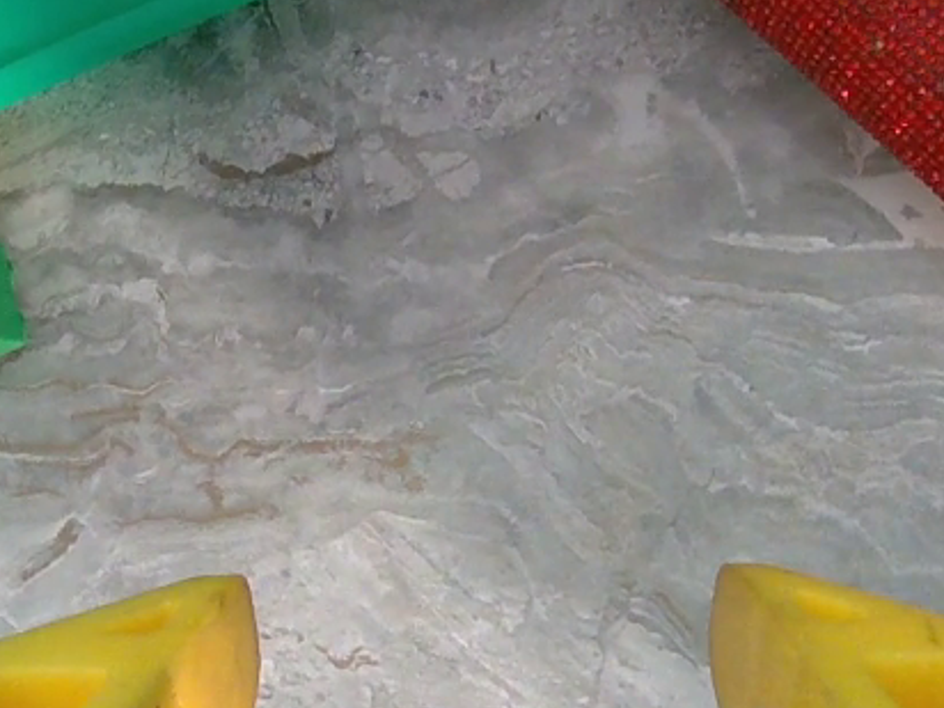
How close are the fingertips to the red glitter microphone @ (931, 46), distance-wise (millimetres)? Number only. 125
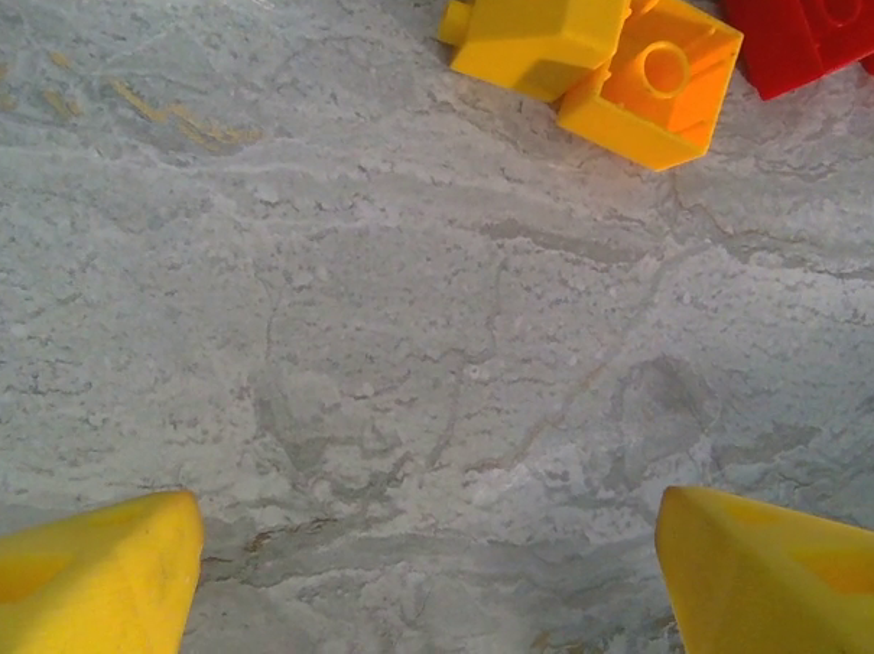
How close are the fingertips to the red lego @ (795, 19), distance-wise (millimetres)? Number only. 150
